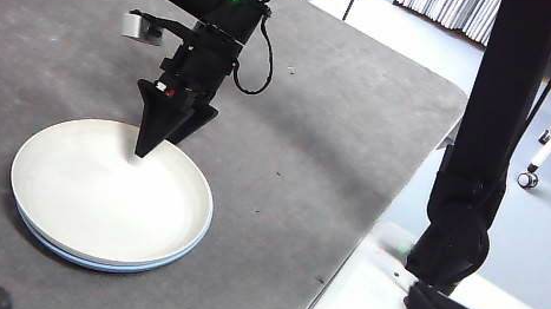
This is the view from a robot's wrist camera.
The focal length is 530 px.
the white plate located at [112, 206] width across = 20cm.
